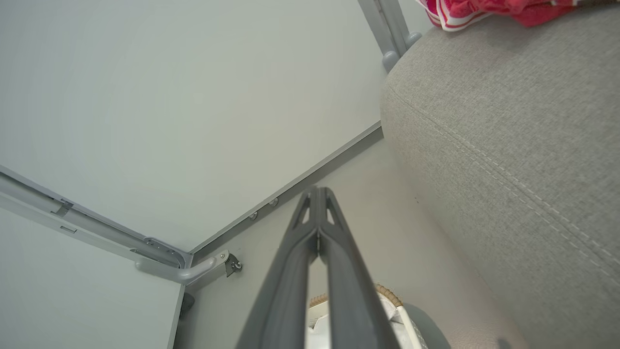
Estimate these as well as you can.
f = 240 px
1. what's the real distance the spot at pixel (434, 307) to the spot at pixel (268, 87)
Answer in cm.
55.9 cm
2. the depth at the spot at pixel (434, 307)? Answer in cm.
40.0 cm
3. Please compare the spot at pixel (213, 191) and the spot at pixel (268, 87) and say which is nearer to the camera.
the spot at pixel (268, 87)
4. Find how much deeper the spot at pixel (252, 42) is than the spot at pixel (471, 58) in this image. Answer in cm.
27.8 cm
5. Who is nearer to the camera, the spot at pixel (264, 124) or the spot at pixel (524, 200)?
the spot at pixel (524, 200)
